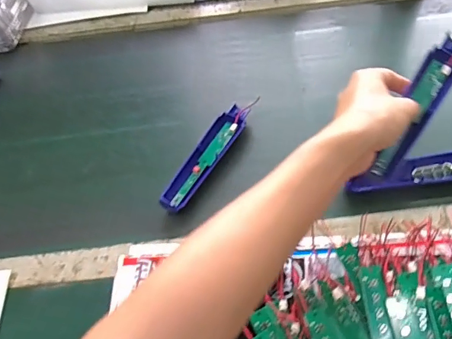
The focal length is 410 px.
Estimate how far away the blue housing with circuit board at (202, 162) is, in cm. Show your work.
Opposite edges: (257, 98), (171, 212)
True span ≈ 18.0 cm
Span in the image = √((257 - 171)² + (212 - 98)²) = 143 px
Depth = focal length · true span / span in the image = 410 · 18.0 / 143 = 51.6 cm
